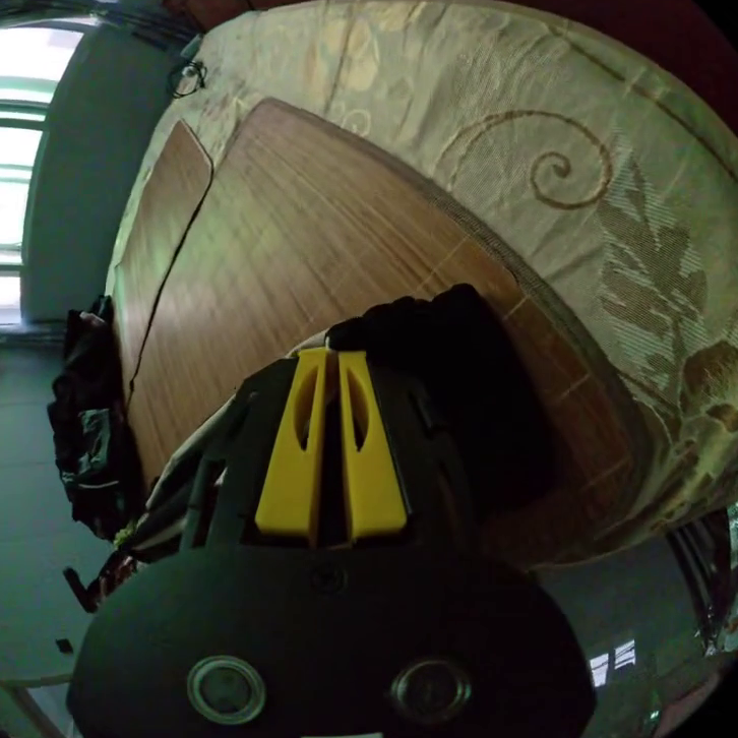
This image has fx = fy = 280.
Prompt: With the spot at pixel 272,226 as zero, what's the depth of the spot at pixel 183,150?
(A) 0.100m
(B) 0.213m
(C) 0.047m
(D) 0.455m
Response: B

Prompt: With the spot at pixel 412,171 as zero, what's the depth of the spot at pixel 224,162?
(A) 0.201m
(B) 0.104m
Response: A

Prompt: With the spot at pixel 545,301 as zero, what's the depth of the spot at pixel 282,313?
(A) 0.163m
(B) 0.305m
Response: A

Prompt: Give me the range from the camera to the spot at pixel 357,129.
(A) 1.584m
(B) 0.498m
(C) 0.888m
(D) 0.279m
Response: D

